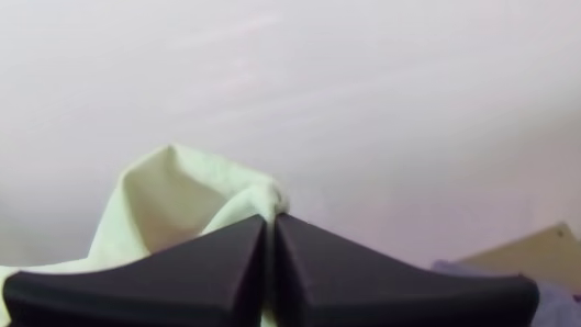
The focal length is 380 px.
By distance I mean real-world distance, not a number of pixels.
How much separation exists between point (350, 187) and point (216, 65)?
269mm

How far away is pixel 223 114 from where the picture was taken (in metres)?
0.474

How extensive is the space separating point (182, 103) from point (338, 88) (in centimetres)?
19.7

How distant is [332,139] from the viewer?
0.508 metres

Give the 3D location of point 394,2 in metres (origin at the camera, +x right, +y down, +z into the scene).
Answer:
(0.121, -0.181, 0.391)

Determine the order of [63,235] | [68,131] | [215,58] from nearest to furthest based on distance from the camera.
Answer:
[215,58] → [68,131] → [63,235]

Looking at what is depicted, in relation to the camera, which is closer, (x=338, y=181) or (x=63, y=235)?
(x=338, y=181)

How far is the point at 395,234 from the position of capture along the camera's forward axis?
0.642 m

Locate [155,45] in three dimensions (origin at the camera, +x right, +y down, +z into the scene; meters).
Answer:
(-0.159, -0.137, 0.408)

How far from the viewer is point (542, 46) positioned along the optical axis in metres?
0.427

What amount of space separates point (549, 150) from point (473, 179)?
15.8 centimetres

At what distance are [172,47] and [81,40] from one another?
0.121 meters

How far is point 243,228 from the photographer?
86 mm

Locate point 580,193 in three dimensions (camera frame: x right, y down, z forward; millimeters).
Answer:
(624, 84, 635)

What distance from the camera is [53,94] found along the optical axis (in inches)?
17.27

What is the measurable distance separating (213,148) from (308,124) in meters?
0.132

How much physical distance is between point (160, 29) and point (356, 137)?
11.38 inches

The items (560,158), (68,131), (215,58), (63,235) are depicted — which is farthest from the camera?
(63,235)

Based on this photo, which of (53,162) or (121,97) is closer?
(121,97)

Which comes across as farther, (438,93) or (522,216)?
(522,216)

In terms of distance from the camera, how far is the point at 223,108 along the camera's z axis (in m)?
0.468

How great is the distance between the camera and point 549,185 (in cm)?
60.3

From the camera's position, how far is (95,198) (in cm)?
56.1
